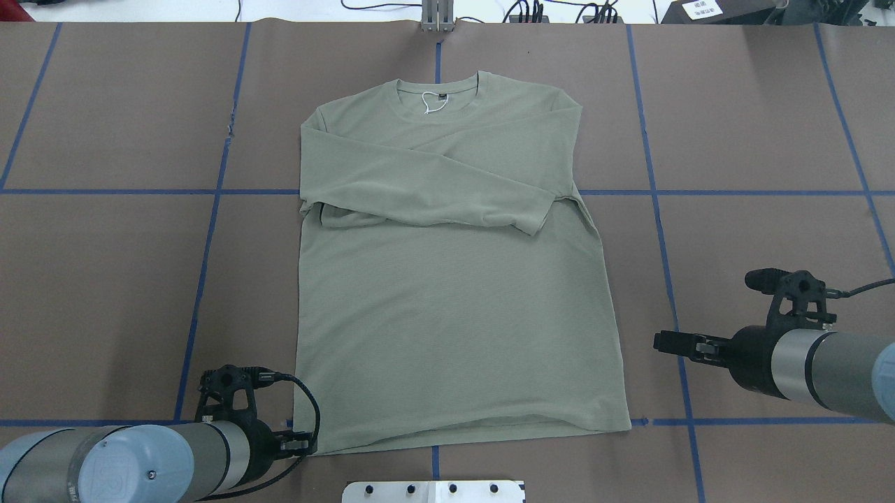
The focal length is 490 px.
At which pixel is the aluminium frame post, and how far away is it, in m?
(437, 15), 0.990 m
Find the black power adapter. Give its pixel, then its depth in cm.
(679, 11), 111.5 cm
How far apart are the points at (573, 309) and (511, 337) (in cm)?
11.6
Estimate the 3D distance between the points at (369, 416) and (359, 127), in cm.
53.1
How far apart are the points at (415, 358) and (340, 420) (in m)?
0.15
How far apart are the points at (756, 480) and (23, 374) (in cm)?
114.1
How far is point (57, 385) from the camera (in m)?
0.76
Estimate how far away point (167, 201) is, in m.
0.89
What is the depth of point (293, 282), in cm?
83.2
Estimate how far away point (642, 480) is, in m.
0.73
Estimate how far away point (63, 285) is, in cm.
82.5
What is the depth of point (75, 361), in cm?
78.8
